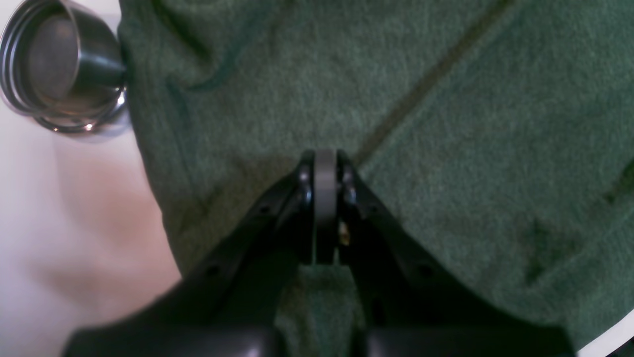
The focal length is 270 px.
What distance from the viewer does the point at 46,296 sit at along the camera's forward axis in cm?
18.1

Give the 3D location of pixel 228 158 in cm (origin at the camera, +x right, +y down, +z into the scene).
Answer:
(-5.2, -1.3, 14.9)

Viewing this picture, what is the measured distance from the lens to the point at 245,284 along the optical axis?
0.214 ft

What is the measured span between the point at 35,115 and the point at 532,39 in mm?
254

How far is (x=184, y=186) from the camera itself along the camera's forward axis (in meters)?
0.149

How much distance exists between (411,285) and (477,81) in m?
0.126

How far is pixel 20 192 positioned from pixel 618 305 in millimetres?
362

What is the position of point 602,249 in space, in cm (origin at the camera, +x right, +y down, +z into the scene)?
(14.9, 3.6, 14.1)

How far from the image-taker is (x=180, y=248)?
0.155 metres

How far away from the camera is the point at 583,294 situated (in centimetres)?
14.4

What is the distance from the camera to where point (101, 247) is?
0.543 ft

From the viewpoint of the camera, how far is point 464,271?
0.147m

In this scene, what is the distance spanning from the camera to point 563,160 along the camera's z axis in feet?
0.463

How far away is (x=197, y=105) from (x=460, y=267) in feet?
0.551

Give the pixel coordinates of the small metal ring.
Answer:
(60, 70)
